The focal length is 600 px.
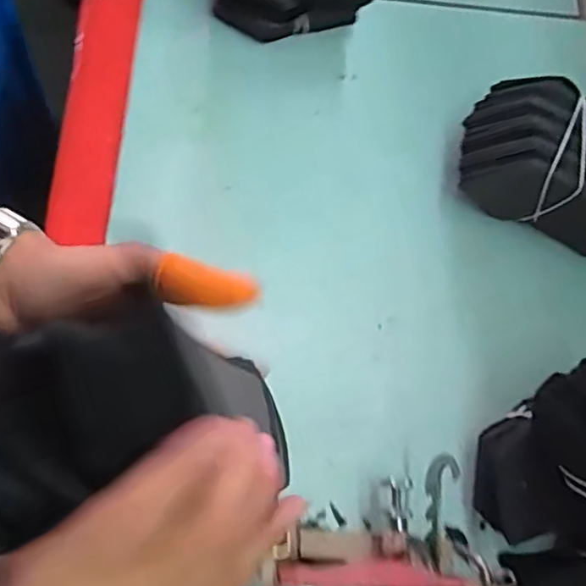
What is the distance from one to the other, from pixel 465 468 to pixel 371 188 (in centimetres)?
26.4

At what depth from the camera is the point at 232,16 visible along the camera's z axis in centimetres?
59.7

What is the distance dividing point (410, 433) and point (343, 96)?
12.92 inches

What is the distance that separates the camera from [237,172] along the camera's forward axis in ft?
1.898

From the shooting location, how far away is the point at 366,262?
1.873ft

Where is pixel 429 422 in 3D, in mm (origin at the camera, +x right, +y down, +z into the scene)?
(113, 110, 526)

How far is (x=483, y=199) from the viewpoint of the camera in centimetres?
57.3

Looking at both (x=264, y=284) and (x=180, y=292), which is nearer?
(x=180, y=292)

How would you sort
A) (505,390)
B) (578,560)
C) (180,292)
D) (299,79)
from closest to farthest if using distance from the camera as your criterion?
(180,292) → (578,560) → (505,390) → (299,79)

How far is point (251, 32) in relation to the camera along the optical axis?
1.978 ft

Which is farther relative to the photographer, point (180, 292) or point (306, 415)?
point (306, 415)

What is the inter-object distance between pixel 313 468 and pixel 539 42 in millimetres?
488

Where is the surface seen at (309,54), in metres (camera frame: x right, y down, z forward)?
(0.014, -0.241, 0.613)

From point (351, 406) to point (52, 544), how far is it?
0.354 meters

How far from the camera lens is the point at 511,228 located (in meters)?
0.591

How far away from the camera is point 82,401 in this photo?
22.6cm

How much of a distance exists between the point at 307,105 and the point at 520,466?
14.75 inches

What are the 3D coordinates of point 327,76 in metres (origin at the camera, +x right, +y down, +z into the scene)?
(0.032, -0.216, 0.608)

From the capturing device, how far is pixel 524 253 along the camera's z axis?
0.587 m

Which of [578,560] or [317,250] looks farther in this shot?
[317,250]

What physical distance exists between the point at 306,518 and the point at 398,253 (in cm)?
25.1

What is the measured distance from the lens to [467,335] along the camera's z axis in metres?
0.560

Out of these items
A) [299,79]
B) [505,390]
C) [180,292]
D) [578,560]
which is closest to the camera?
[180,292]
